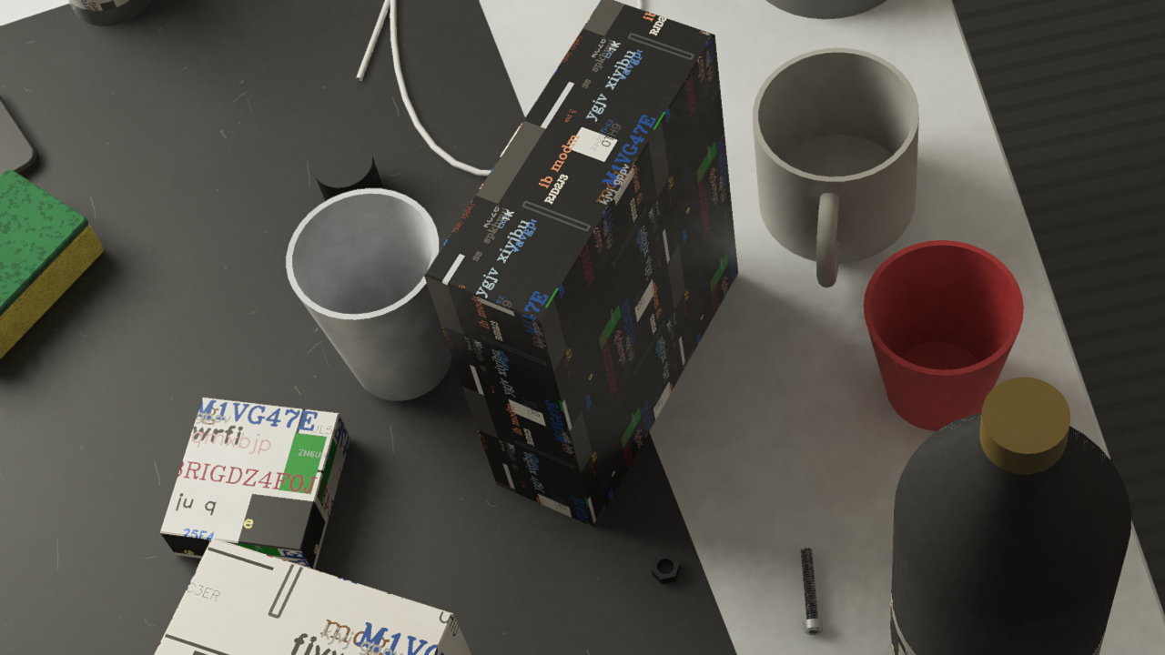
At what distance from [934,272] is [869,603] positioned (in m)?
0.17

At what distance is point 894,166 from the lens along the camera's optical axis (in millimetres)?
1047

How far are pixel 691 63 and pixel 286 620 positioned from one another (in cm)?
32.0

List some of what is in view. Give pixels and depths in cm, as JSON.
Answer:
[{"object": "box", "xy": [592, 259], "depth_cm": 89.6}, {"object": "mug", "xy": [835, 136], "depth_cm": 114.6}]

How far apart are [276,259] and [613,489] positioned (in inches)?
9.74

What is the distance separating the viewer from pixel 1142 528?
5.782 ft

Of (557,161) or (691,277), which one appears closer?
(557,161)

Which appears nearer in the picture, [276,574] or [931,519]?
[931,519]

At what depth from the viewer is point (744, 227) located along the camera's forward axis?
1127 millimetres

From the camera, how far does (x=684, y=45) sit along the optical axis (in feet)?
3.06

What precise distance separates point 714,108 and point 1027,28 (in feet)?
3.80

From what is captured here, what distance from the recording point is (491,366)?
3.065 feet

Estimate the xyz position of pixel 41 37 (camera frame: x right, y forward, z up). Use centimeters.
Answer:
(-33.3, 125.8, 17.8)

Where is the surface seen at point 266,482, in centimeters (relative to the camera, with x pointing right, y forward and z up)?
(-16.2, 104.8, -8.0)

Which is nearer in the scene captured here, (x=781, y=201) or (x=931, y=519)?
(x=931, y=519)

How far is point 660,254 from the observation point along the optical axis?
97.9cm

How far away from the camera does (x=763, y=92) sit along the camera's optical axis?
3.527 ft

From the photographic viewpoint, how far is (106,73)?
4.059ft
